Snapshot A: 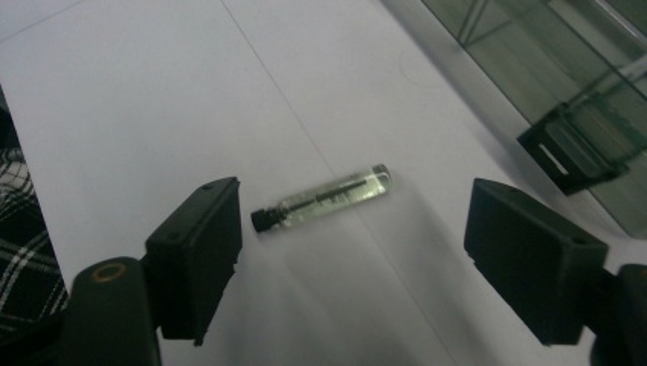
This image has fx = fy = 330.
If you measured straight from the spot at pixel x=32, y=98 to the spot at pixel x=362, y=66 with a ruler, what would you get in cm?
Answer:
14.8
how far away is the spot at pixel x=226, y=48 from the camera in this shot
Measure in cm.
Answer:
15.0
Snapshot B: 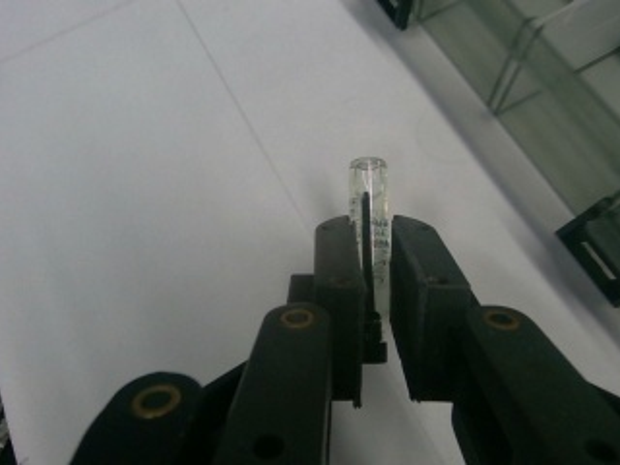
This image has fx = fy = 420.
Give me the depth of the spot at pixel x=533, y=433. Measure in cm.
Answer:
4.6
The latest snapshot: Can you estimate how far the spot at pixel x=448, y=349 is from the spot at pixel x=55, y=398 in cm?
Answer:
12.2
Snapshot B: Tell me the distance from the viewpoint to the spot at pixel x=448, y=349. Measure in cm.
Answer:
7.2
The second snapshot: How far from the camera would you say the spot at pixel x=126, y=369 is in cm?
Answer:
13.2
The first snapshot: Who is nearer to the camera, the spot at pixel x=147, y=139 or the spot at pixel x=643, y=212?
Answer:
spot at pixel x=643, y=212
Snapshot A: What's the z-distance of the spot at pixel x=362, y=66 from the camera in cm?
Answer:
14.2
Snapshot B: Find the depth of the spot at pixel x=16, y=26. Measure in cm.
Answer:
18.2
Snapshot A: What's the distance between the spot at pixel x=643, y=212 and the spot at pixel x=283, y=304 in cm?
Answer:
12.0
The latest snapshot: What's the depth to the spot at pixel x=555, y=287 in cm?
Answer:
12.4
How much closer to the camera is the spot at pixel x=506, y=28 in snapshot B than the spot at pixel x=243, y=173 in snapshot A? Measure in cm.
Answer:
2.1
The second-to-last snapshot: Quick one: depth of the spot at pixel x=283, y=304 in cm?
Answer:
11.8
